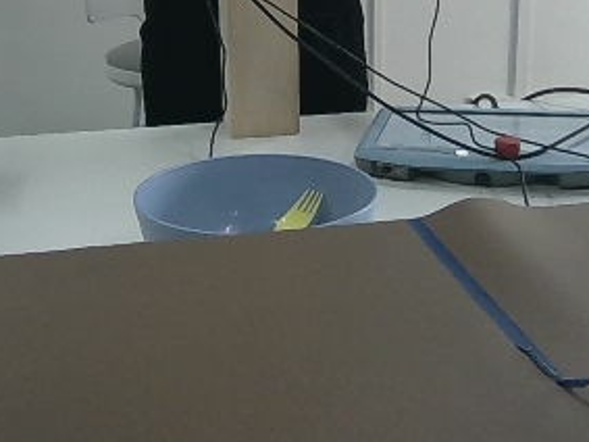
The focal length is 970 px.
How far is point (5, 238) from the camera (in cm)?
94.5
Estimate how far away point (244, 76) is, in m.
1.247
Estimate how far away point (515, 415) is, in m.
0.448
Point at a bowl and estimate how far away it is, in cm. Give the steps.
Position in the image: (229, 194)
Edge pixels: (136, 204), (372, 182)
Size in the image = √((372 − 136)² + (204 − 182)²) = 237 px
True size ≈ 19.5 cm
Depth = focal length × true size / size in the image = 970 × 19.5 / 237 = 79.8 cm
